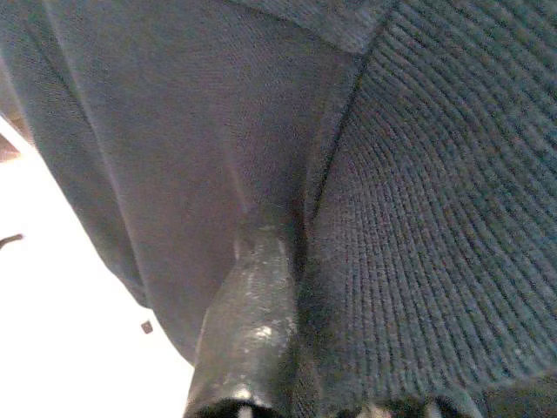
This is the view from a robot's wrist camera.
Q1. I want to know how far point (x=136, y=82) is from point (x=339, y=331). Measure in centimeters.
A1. Roughly 8.9 cm.

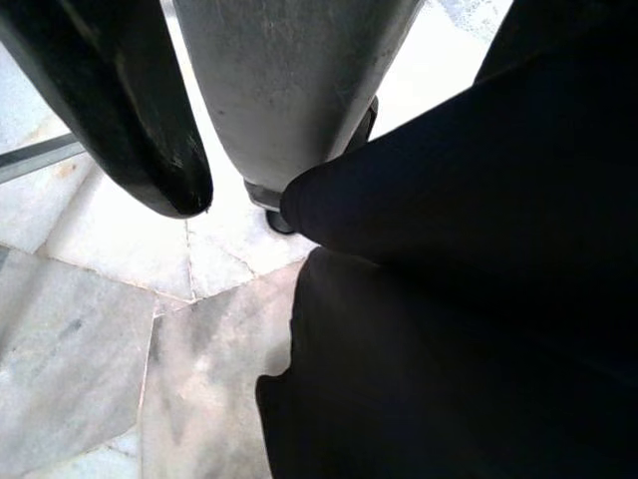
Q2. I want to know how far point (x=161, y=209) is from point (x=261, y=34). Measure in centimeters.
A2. Roughly 4.7 cm.

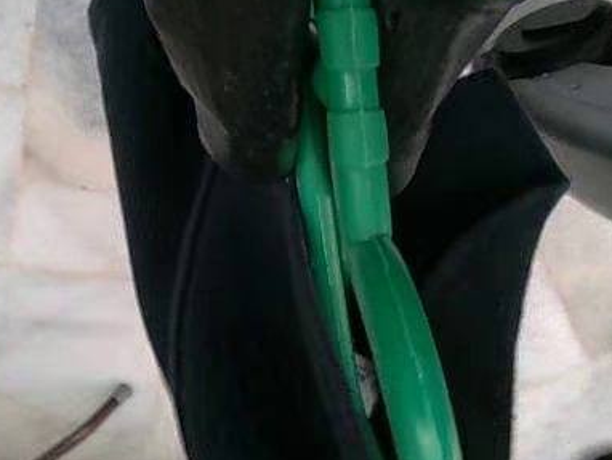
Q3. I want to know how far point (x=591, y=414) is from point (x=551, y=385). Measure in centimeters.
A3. Roughly 10.9 cm.

